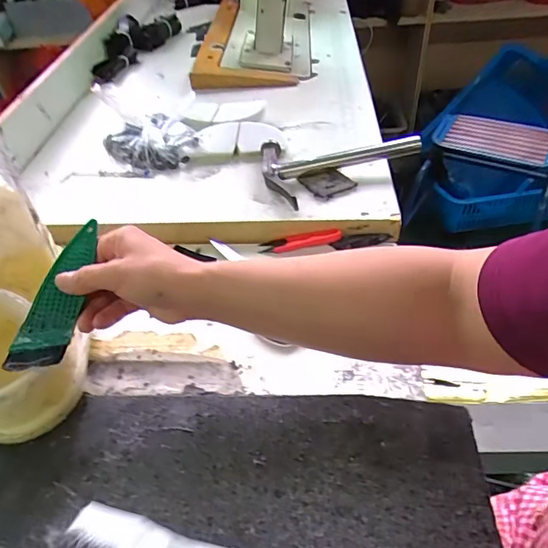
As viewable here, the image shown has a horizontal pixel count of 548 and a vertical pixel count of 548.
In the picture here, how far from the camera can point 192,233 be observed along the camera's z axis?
588 mm

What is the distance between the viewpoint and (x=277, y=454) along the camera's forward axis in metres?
0.370

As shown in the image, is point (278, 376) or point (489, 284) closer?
point (489, 284)

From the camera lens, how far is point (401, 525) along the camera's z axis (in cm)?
32.8

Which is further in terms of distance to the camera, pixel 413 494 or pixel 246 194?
pixel 246 194

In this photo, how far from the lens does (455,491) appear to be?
1.123 feet

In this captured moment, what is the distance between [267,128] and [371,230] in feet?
0.842

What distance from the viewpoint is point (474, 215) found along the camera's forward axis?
169.4 centimetres

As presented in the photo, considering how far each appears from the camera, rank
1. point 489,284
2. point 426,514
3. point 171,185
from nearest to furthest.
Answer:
point 489,284
point 426,514
point 171,185

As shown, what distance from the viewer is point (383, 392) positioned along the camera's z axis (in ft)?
1.397

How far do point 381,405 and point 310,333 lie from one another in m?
0.097

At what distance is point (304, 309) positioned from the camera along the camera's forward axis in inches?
14.00

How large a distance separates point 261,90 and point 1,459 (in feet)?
2.454

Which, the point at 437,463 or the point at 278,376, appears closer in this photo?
the point at 437,463

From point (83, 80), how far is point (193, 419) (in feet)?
2.688

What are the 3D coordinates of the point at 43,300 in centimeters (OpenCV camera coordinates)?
(-19.4, 2.2, 38.3)

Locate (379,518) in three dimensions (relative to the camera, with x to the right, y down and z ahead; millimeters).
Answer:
(77, 178, 332)

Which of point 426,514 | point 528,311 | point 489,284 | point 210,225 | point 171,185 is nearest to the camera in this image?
point 528,311

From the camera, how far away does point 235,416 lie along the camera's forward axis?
1.300 feet

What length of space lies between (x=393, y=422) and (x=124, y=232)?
280 millimetres

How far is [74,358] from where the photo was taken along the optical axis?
0.423 m

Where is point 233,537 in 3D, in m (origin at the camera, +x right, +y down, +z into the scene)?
(-0.029, 0.190, 0.328)

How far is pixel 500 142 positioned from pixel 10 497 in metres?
1.487
